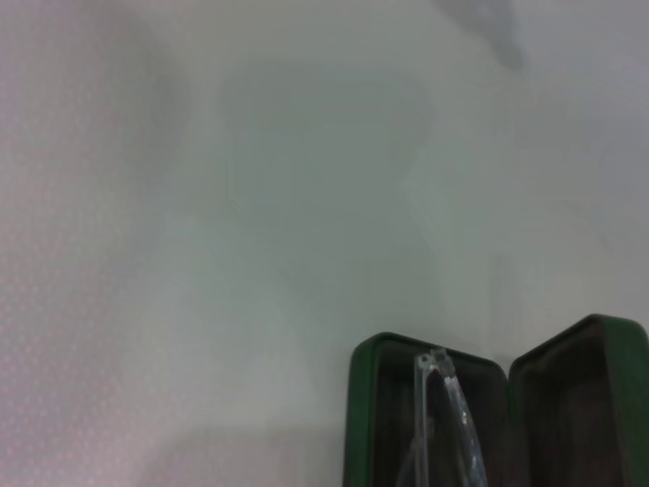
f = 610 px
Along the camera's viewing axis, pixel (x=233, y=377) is 22 centimeters out.
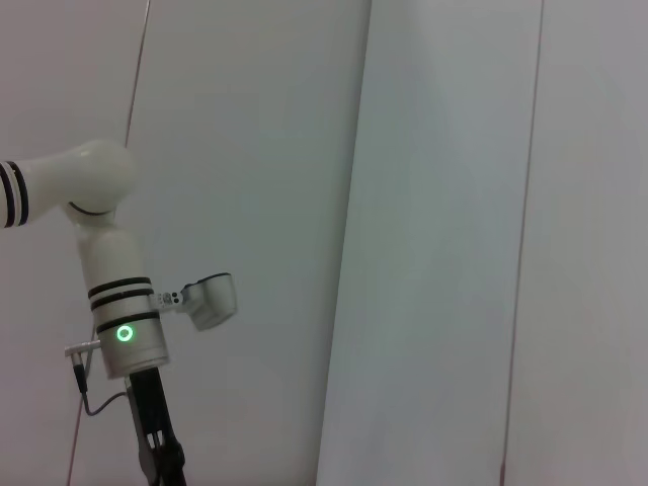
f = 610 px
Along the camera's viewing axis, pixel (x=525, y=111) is 69 centimeters out.
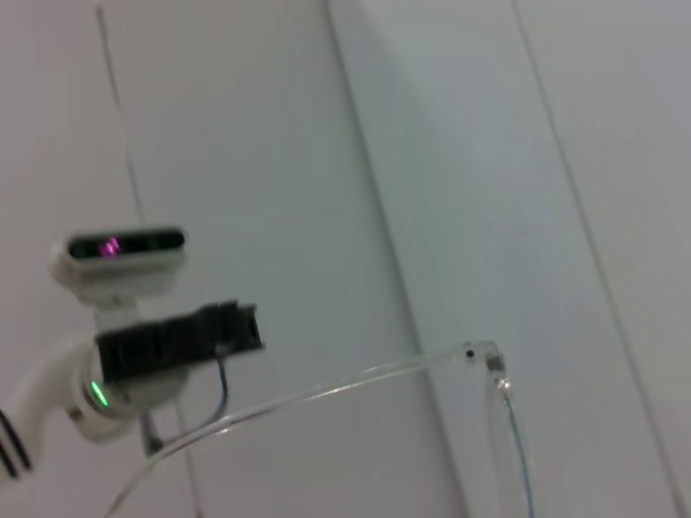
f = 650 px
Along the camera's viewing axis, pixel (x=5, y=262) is 85 centimeters out.
